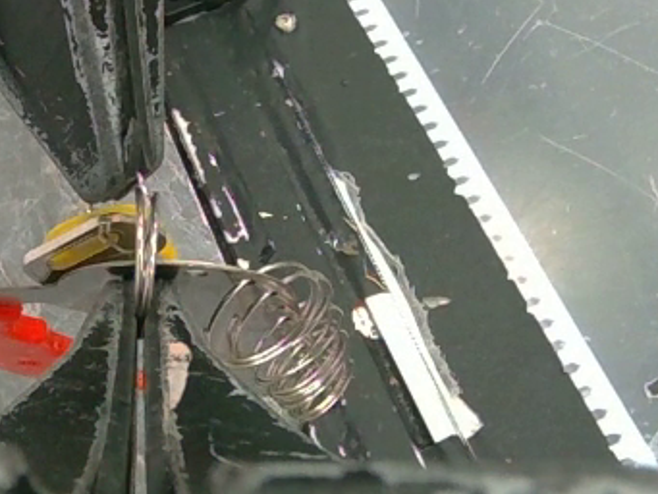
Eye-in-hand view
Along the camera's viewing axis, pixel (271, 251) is 408 mm out.
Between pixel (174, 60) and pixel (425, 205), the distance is 153 mm.
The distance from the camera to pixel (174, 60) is 444 mm.
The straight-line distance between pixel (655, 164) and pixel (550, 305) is 88 mm.
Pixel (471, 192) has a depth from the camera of 423 mm.
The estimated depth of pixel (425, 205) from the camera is 418 mm.
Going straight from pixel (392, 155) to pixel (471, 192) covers 41 mm.
